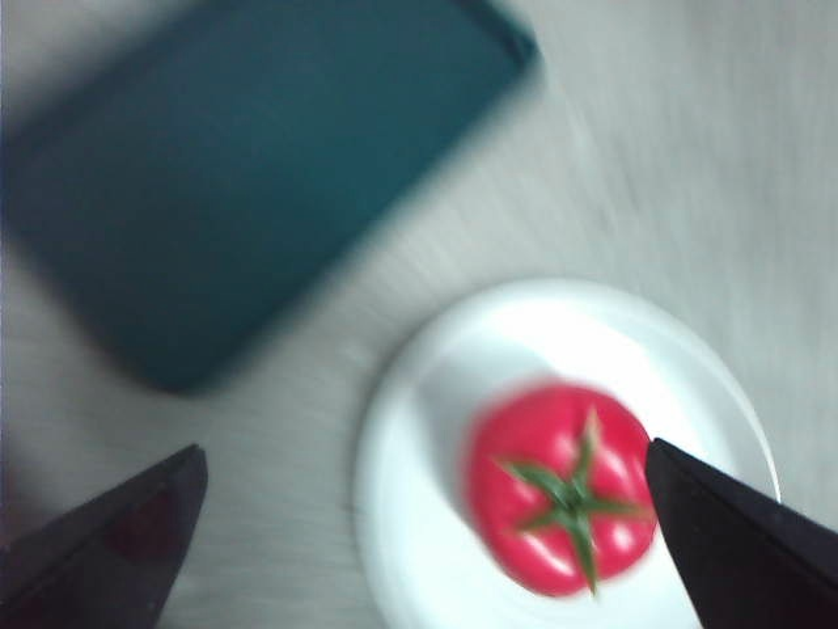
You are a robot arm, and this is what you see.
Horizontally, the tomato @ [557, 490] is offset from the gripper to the right.
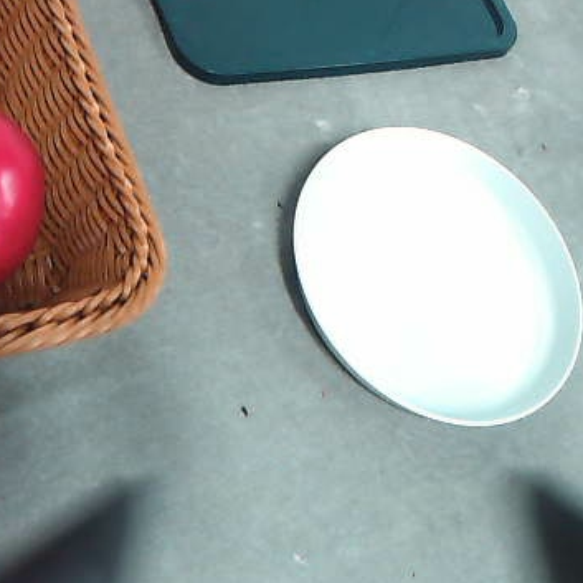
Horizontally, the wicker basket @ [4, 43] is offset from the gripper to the left.
